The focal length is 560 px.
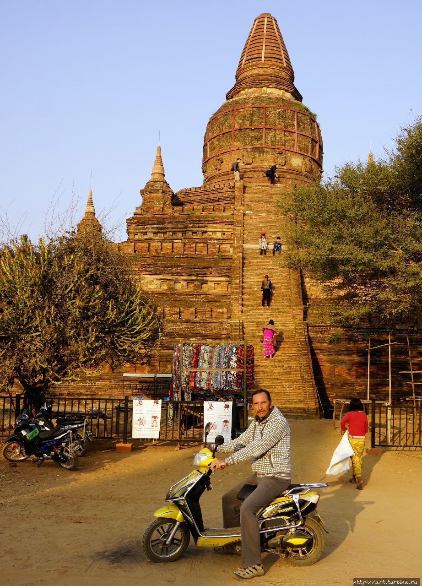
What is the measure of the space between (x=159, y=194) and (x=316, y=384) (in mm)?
17789

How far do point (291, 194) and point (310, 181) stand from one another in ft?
54.7

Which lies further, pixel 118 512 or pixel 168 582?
pixel 118 512

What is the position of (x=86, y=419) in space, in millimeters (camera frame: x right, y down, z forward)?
(-2443, 2479, 11102)

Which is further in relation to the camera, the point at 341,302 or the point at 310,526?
the point at 341,302

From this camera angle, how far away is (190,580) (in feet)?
16.7

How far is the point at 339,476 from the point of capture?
986cm

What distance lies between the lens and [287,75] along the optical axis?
1636 inches

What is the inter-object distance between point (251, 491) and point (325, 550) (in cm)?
115

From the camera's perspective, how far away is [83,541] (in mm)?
6105

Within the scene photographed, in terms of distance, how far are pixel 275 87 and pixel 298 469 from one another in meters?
34.7

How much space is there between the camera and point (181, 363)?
41.8 feet

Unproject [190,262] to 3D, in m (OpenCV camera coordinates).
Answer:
(-0.90, -1.34, 24.84)

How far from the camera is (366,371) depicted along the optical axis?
19.6m

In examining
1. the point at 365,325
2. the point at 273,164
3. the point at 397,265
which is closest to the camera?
the point at 397,265

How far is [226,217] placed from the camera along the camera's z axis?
2781cm

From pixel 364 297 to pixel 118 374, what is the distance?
27.4 feet

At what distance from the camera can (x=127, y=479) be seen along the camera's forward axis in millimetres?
9430

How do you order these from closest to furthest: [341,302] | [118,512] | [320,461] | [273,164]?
[118,512], [320,461], [341,302], [273,164]

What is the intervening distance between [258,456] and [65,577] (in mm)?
2066

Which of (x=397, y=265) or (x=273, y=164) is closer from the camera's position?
(x=397, y=265)

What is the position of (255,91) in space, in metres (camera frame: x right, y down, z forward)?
(3.14, -14.18, 39.72)

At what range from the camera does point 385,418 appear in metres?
16.0
